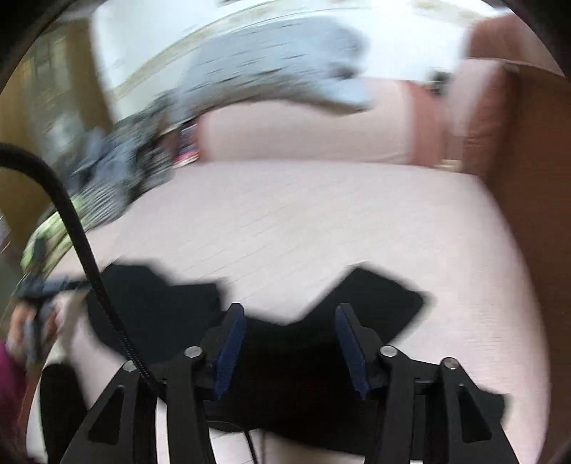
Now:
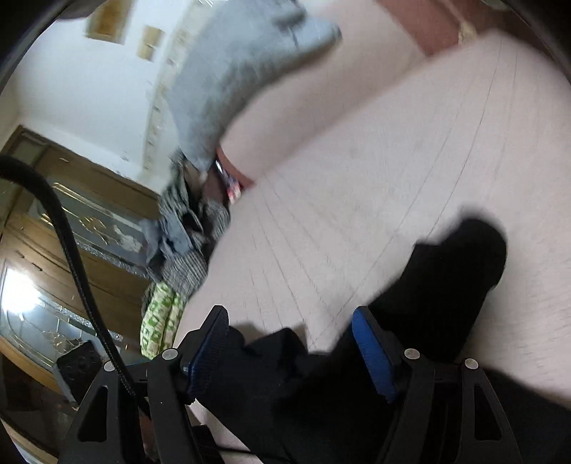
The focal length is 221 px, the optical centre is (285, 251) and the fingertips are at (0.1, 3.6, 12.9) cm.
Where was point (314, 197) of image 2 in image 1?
[270, 201]
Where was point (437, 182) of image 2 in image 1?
[371, 239]
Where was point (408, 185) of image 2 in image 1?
[351, 230]
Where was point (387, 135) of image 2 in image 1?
[350, 192]
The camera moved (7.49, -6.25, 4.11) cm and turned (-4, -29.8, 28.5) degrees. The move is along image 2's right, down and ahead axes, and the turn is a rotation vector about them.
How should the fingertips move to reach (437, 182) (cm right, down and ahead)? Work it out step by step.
In image 1: (371, 239)
Lens distortion: too large to triangulate
Estimated depth: about 15.5 cm
Right of the camera: about 13.6 cm
Down from the camera: about -6.1 cm
From the fingertips = (right, down, depth) - fingertips = (13.6, -6.1, 15.5) - (0.1, 3.6, 12.9) = (13.5, -9.7, 2.6) cm
Is that point where the fingertips would close? no
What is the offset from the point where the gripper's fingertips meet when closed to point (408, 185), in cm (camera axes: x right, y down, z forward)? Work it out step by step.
In image 1: (351, 230)
Lens distortion: too large to triangulate
Estimated depth: about 18.4 cm
Right of the camera: about 12.0 cm
Down from the camera: about -6.4 cm
From the fingertips = (right, down, depth) - fingertips = (12.0, -6.4, 18.4) - (0.1, 3.6, 12.9) = (11.9, -10.0, 5.5) cm
Is that point where the fingertips would close? no
